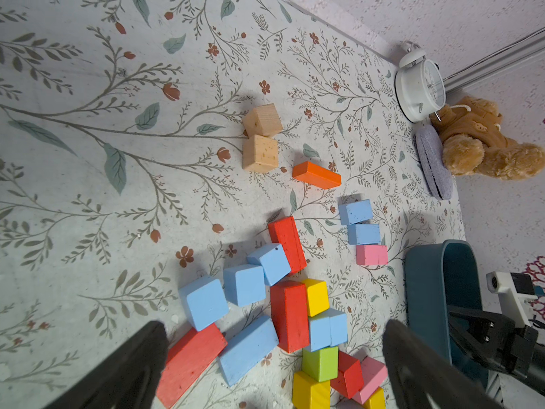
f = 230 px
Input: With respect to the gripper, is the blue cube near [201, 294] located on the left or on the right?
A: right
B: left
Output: B: left
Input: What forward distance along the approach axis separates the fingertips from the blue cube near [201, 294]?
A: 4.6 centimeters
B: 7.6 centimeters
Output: B: 7.6 centimeters
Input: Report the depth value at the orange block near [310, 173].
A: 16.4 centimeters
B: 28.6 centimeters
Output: B: 28.6 centimeters
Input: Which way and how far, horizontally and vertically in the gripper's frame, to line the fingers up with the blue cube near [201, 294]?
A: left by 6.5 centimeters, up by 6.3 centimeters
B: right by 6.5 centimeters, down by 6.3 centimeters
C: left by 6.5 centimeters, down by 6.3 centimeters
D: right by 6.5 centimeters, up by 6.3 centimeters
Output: C: left by 6.5 centimeters, down by 6.3 centimeters
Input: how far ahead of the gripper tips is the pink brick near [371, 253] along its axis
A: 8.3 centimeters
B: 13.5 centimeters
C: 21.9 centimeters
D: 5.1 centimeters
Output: C: 21.9 centimeters
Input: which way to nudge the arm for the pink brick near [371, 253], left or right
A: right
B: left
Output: A: right
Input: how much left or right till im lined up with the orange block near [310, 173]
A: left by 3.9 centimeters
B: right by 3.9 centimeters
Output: B: right by 3.9 centimeters
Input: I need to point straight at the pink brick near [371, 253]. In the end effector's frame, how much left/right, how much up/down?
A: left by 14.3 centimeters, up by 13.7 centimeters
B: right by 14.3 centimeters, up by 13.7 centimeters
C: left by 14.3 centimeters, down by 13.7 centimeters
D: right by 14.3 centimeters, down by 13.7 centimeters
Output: D: right by 14.3 centimeters, down by 13.7 centimeters
